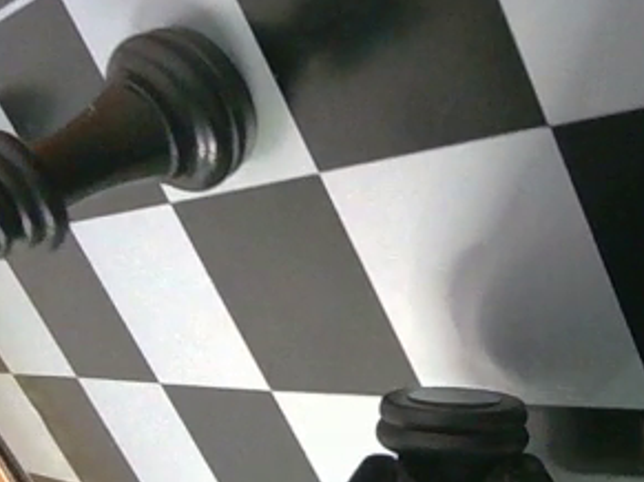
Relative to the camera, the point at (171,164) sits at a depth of 98 mm.
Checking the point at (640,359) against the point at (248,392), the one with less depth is the point at (640,359).
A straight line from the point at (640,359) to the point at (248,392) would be 70 mm long.
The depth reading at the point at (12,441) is 230 mm.
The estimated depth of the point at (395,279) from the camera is 100 mm.
